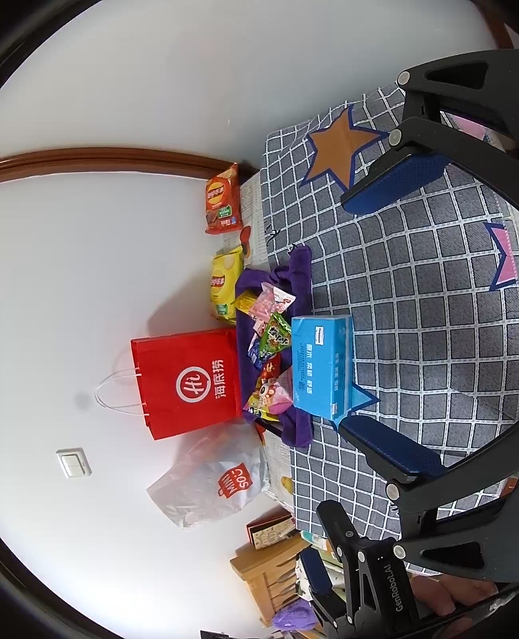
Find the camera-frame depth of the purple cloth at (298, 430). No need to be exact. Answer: Maybe 42 centimetres.
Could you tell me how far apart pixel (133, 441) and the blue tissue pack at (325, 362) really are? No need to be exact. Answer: About 55 centimetres apart.
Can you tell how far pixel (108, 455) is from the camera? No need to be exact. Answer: Depth: 47 centimetres.
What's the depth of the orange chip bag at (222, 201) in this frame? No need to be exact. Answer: I'd estimate 60 centimetres.
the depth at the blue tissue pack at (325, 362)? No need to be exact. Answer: I'd say 34 centimetres.
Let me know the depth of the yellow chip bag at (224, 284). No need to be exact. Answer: 60 centimetres from the camera.
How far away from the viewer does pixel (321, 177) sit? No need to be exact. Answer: About 38 centimetres from the camera.
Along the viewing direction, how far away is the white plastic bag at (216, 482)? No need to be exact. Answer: The camera is 47 centimetres from the white plastic bag at (216, 482).
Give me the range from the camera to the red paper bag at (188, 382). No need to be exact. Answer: Depth: 51 centimetres.
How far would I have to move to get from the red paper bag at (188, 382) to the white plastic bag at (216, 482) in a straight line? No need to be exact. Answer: Just about 25 centimetres.
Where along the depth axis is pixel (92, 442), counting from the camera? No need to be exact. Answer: It's 45 centimetres away.
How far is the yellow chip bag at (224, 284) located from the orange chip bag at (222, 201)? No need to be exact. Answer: About 23 centimetres, straight-line.
